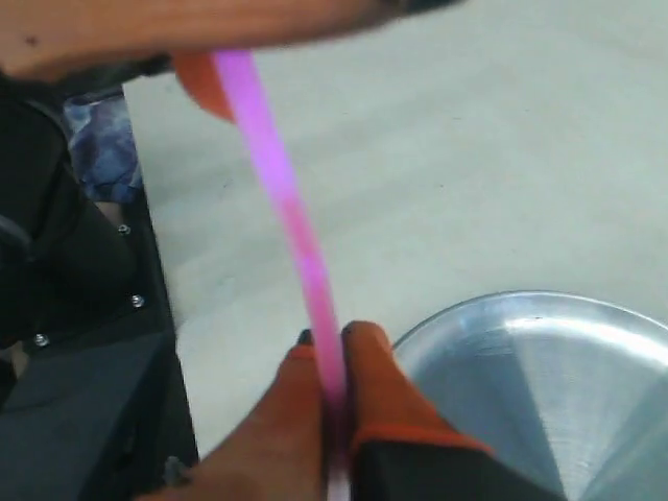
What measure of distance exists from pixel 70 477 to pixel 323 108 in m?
0.38

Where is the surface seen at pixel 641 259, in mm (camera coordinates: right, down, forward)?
(227, 22, 381)

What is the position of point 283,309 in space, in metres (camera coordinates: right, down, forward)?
(-0.037, 0.061, 0.391)

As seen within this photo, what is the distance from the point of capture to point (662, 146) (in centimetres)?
44.5

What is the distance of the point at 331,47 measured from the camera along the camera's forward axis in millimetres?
595

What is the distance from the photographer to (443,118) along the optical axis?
499 mm

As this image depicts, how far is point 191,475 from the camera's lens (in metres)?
0.07

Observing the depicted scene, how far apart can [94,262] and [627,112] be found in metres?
0.47

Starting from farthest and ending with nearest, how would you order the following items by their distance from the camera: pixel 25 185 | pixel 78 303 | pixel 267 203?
pixel 267 203
pixel 78 303
pixel 25 185

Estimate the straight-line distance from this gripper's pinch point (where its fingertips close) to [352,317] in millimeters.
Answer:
260

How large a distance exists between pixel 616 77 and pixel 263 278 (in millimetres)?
390

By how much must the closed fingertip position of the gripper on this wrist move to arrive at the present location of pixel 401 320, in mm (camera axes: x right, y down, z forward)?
(48, 32, 251)

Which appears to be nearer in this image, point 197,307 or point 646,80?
point 197,307

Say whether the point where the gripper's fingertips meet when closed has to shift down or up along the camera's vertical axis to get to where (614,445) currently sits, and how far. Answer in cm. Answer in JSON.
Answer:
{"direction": "down", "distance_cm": 9.2}

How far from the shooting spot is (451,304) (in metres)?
0.37

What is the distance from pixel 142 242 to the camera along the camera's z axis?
42.8 centimetres

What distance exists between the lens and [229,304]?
15.72 inches

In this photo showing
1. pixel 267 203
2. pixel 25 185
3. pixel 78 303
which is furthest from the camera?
pixel 267 203

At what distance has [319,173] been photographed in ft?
1.55

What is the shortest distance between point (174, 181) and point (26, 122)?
0.595 feet

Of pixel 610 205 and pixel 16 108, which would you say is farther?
pixel 610 205

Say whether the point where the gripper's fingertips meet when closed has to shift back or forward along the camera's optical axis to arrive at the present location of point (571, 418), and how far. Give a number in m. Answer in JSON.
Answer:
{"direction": "forward", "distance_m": 0.189}

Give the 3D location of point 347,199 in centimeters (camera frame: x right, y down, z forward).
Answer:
(1.3, -2.6, 45.1)

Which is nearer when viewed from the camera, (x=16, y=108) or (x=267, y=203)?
(x=16, y=108)

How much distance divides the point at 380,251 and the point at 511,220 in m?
0.11

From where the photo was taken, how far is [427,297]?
0.38m
